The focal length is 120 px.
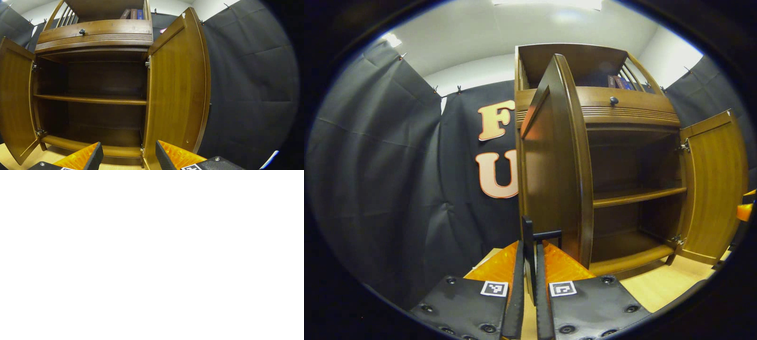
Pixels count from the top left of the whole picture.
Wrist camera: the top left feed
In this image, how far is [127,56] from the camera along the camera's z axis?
0.544 m

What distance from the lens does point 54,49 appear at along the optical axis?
0.357m

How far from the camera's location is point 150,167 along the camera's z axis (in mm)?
288

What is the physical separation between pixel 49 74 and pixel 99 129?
552mm

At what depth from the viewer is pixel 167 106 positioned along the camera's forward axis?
0.864ft

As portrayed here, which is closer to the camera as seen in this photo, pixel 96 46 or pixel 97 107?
pixel 96 46

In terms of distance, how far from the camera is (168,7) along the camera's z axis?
116.0cm

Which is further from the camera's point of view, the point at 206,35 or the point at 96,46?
the point at 206,35

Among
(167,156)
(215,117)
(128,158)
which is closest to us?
(167,156)

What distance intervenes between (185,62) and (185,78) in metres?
0.033

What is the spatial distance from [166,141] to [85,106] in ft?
2.387

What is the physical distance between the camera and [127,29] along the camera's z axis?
0.427 meters

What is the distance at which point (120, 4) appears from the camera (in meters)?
0.670

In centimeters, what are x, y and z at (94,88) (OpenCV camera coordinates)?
(-39.3, 2.4, 72.4)

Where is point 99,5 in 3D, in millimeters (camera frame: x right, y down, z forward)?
(-361, -748, 637)

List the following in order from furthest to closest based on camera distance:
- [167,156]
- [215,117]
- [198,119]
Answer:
1. [215,117]
2. [198,119]
3. [167,156]

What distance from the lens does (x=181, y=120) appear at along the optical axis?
7.63 inches

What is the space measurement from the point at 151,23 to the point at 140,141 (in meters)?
0.689

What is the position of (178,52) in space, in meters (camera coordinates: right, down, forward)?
(0.054, -0.071, 0.215)

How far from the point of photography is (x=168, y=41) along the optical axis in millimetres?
257

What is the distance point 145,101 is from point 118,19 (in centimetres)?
43.0

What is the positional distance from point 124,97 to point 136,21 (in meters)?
0.427

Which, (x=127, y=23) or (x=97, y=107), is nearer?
(x=127, y=23)
